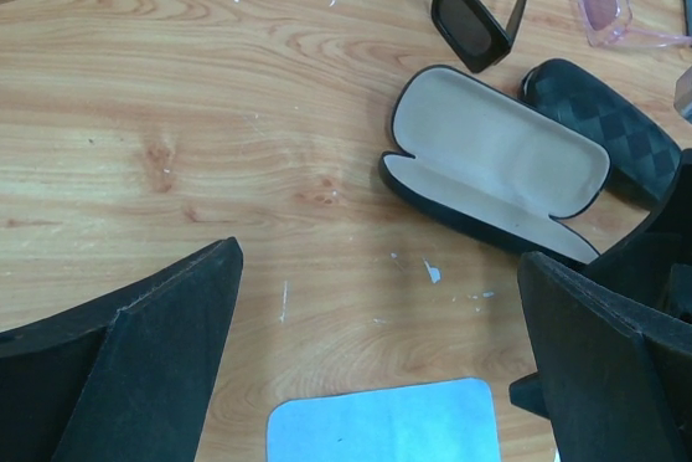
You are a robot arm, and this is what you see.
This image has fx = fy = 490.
Along the gripper's pointing direction, would the case at (486,165) lie beyond a 11 inches advance?
Answer:
No
In this picture, the case at (486,165) is left of the gripper or right?
Answer:
Right
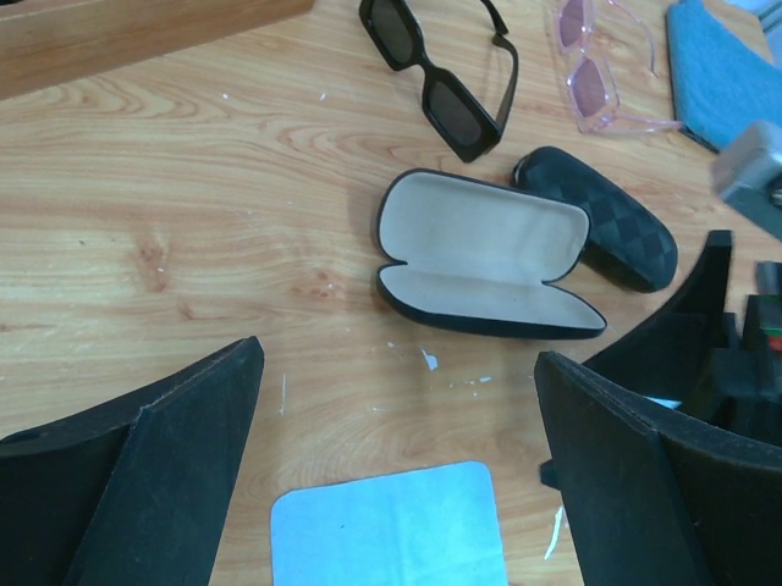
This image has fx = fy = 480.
Along the gripper's pointing direction, would the black case at (631,249) lie beyond a 3 inches advance?
Answer:
Yes
In this picture, the light blue cloth at (417,528) is left of the gripper or right?
Answer:
Right
